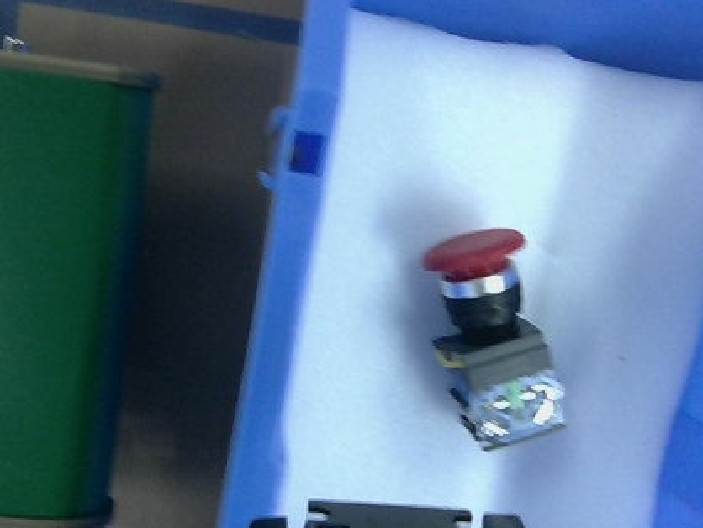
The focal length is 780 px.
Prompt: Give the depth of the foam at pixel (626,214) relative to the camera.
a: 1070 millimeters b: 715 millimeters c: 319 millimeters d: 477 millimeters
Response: c

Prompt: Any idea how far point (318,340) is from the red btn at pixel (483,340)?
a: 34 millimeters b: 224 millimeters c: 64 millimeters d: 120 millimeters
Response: c

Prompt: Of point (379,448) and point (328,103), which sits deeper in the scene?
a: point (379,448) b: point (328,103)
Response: a

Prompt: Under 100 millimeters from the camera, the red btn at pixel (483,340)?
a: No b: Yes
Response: a

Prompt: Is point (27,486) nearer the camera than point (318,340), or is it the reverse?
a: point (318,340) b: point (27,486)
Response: b

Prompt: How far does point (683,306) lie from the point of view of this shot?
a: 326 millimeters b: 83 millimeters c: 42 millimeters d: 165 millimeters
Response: a

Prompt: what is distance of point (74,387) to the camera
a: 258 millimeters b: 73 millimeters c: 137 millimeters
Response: a

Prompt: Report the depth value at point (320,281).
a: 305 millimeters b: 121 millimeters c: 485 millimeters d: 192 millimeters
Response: a

